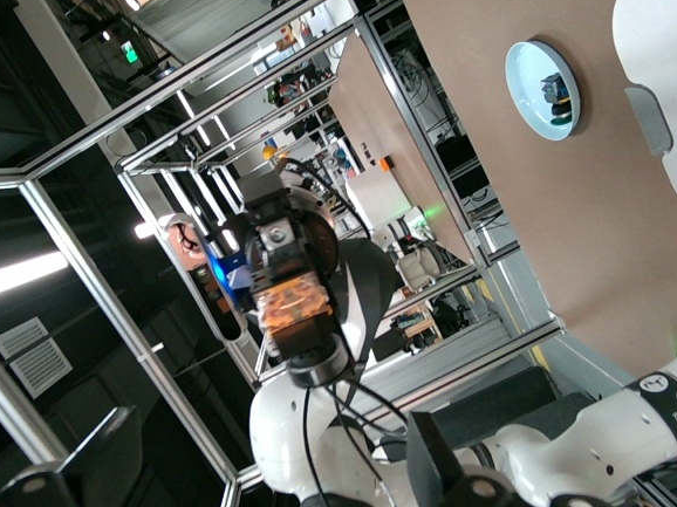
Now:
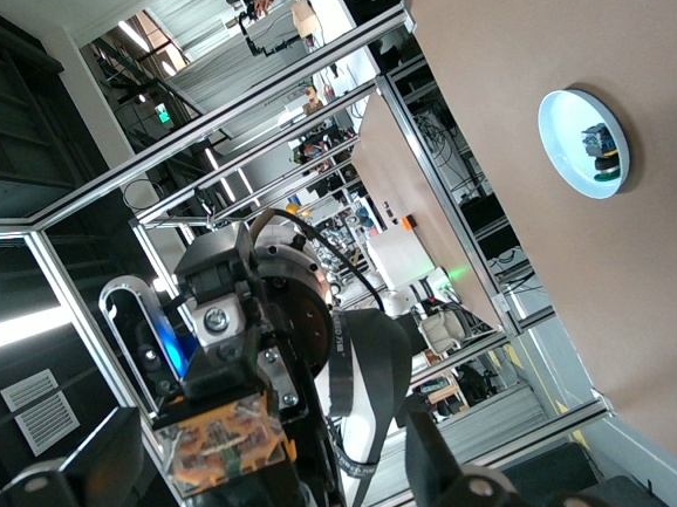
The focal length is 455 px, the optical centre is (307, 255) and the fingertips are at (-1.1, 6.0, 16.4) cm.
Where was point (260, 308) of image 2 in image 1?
[300, 227]
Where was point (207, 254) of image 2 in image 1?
[266, 192]
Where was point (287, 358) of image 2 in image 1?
[311, 265]
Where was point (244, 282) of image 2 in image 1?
[288, 211]
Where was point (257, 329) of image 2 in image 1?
[301, 240]
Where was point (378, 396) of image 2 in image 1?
[368, 305]
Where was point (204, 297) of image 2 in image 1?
[266, 220]
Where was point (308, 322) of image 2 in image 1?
[321, 242]
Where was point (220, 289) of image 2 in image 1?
[276, 215]
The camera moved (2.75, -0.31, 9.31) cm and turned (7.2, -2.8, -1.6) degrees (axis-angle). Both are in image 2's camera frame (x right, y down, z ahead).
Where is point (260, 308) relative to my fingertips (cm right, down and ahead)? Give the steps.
Match in image 1: (300, 227)
Lens distortion: small
With the camera's turn undone = (300, 227) rotated by (-7.2, 2.8, 1.6) degrees = (322, 284)
Parallax in x = 322 - 260 = 62 px
Pixels from centre = 322 - 307 = 15 px
Depth = (focal length * move right - pixels from centre * move ahead) / parallax = (455 * 2.75 - 15 * 9.31) / 62 = (1251.25 - 139.65) / 62 = 1111.6 / 62 = 17.9 cm
Right of the camera = (x - centre x) * depth / focal length = (260 - 307) * 17.9 / 455 = -1.8 cm
Down from the camera = (y - centre y) * depth / focal length = (308 - 255) * 17.9 / 455 = 2.1 cm
From the fingertips = (right, down, depth) - fingertips = (-1.8, 2.1, 17.9) - (-1.1, 6.0, 16.4) = (-0.7, -3.9, 1.5) cm
Between the fingers? no
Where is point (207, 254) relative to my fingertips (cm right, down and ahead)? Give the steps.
Match in image 1: (266, 192)
Lens distortion: small
With the camera's turn undone = (266, 192) rotated by (-7.2, 2.8, 1.6) degrees = (290, 249)
Parallax in x = 290 - 207 = 83 px
Pixels from centre = 290 - 307 = -17 px
Depth = (focal length * move right - pixels from centre * move ahead) / parallax = (455 * 2.75 - (-17) * 9.31) / 83 = (1251.25 - (-158.27)) / 83 = 1409.52 / 83 = 17.0 cm
Right of the camera = (x - centre x) * depth / focal length = (207 - 307) * 17.0 / 455 = -3.7 cm
Down from the camera = (y - centre y) * depth / focal length = (254 - 255) * 17.0 / 455 = 0.0 cm
From the fingertips = (right, down, depth) - fingertips = (-3.7, 0.0, 17.0) - (-1.1, 6.0, 16.4) = (-2.6, -6.0, 0.6) cm
Between the fingers? no
